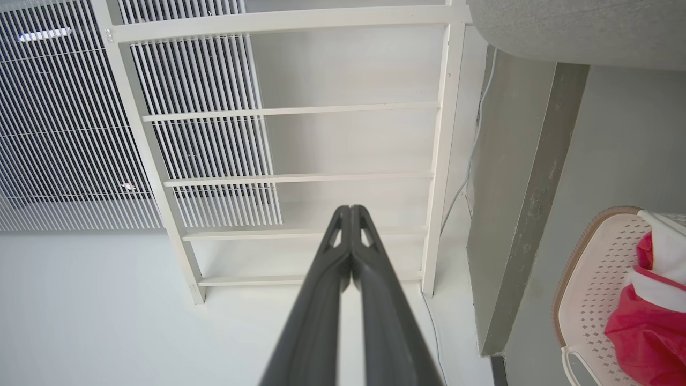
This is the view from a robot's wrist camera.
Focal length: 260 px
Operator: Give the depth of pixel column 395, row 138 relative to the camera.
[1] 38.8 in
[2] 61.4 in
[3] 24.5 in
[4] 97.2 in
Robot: 1
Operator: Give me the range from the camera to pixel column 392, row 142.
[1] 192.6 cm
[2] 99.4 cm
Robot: 2
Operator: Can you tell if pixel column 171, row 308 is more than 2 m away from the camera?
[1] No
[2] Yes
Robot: 1
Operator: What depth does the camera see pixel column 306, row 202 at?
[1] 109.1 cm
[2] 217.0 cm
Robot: 1
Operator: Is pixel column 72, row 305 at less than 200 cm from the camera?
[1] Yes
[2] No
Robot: 1
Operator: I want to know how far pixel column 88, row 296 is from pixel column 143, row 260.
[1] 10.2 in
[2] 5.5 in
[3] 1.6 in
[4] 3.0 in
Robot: 1
